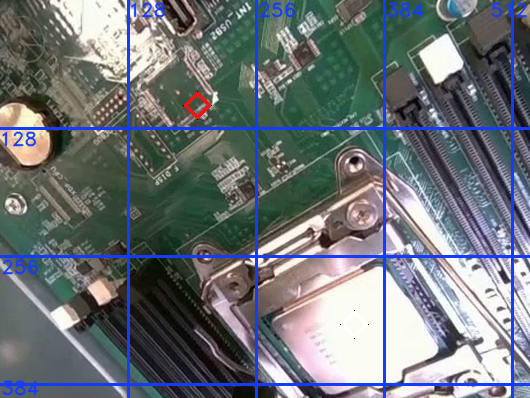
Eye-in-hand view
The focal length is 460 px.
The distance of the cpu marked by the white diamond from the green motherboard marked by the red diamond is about 8.4 centimetres.
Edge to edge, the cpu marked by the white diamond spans 4.2 centimetres.
